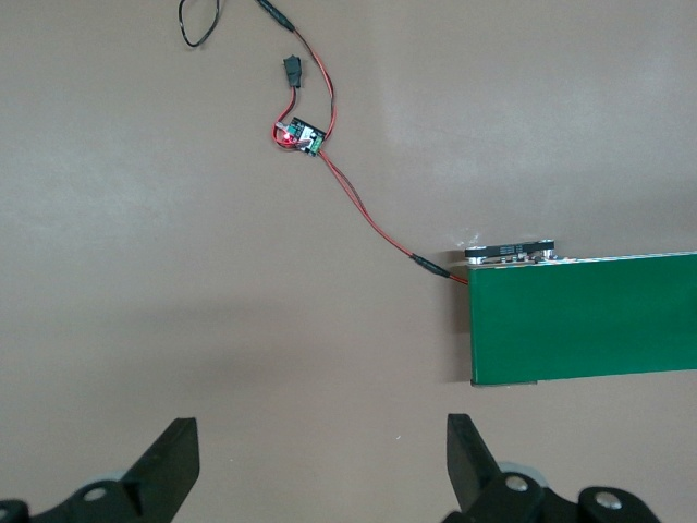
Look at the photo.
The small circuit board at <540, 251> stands 2.6 inches high.
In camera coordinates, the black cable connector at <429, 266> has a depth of 23.0 inches.
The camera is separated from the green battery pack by 20.5 inches.
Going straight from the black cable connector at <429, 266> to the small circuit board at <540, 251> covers 5.7 inches.
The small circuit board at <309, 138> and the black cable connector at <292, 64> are 3.8 inches apart.
